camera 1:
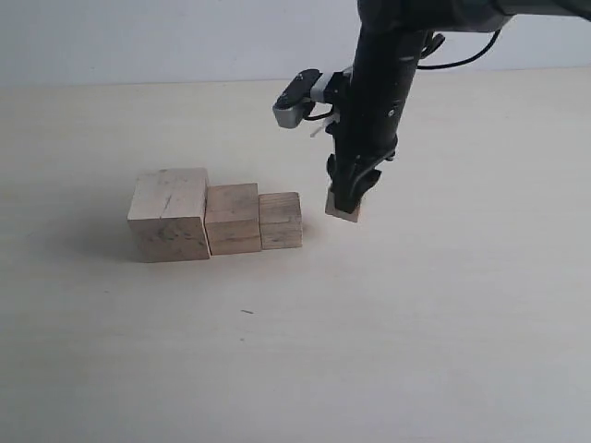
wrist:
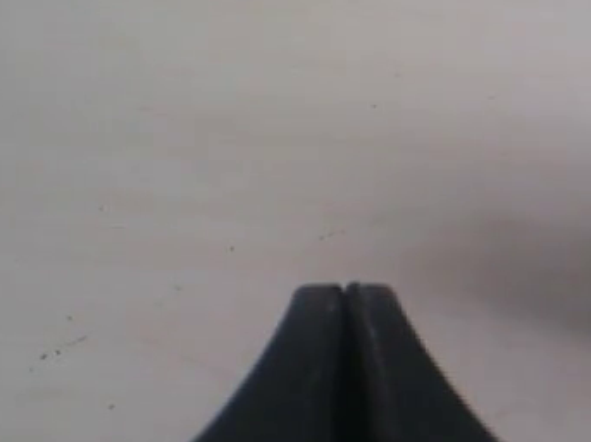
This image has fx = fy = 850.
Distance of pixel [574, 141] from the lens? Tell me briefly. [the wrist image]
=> Roughly 0.434 meters.
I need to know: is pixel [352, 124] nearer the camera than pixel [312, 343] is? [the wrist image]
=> Nope.
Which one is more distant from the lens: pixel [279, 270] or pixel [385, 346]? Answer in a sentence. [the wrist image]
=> Pixel [279, 270] sits farther back.
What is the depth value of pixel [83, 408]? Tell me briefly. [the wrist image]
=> Around 0.315 meters.
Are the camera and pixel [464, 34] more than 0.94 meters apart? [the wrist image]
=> Nope.
